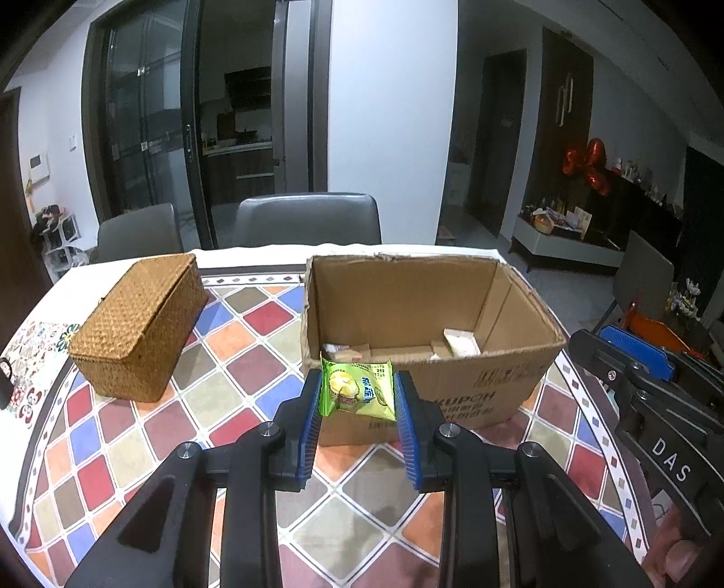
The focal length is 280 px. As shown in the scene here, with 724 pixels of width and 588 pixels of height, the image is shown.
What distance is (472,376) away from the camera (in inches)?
8.03

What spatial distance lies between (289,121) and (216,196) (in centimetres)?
229.9

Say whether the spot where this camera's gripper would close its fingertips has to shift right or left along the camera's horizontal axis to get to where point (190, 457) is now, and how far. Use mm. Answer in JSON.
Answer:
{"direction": "left", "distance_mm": 47}

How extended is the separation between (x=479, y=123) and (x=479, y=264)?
3.44 m

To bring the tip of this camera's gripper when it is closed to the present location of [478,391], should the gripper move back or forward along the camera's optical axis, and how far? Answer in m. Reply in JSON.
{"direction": "forward", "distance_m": 0.091}

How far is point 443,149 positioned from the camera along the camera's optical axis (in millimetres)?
1161

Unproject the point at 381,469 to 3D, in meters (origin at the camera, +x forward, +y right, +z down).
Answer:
(0.256, 0.024, 0.170)

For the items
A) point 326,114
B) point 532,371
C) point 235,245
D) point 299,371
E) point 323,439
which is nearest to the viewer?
point 532,371

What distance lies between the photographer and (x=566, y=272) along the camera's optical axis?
2140 mm

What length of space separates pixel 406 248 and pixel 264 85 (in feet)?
10.72

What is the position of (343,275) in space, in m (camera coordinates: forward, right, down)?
(0.303, -0.016, -0.035)

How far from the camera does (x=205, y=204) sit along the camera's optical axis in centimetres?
134.1

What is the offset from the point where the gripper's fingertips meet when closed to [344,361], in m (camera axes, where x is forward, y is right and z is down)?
(0.187, -0.016, 0.027)

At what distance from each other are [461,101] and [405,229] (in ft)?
8.50

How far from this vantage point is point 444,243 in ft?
6.02

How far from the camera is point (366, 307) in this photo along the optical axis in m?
0.34

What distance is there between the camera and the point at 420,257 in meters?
0.30

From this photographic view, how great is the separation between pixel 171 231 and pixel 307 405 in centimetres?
85.1

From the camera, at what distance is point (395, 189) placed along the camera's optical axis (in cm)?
128.8

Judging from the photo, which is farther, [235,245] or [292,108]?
[292,108]

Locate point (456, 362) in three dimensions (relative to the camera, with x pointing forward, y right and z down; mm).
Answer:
(190, 71, 40)

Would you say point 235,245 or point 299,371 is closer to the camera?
point 299,371

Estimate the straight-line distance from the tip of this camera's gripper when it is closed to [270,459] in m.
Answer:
0.07

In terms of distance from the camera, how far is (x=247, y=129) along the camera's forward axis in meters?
2.78

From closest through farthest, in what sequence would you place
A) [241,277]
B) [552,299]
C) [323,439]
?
[323,439] < [241,277] < [552,299]

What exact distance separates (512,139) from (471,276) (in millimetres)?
2741

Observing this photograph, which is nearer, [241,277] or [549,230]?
[241,277]
